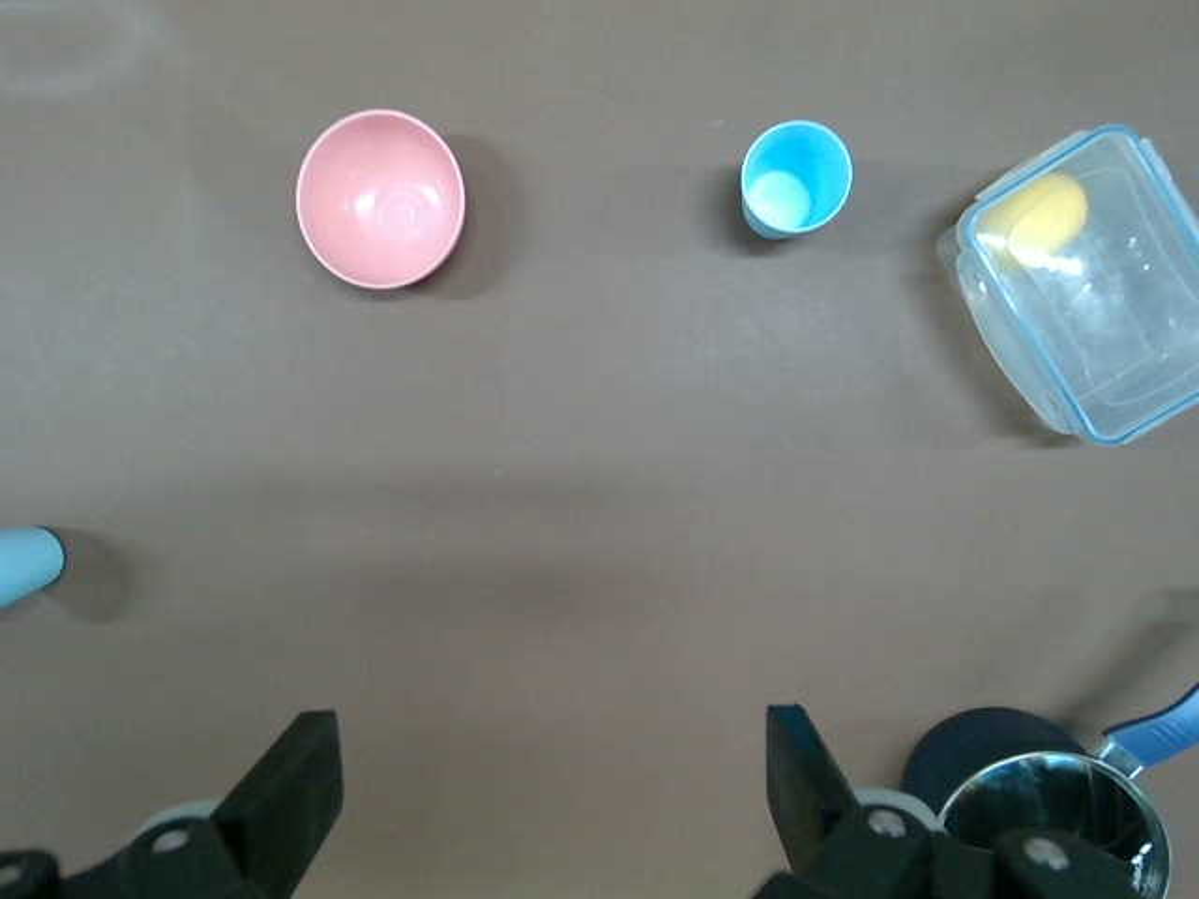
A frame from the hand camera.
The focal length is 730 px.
the pink bowl at (381,195) real width (cm): 13.0
depth of the blue cup at (797,169) (cm): 56.4
Euclidean the pink bowl at (381,195)–the blue cup at (797,169) (cm): 33.5
sensor-to-pink bowl at (381,195) distance (cm): 59.1
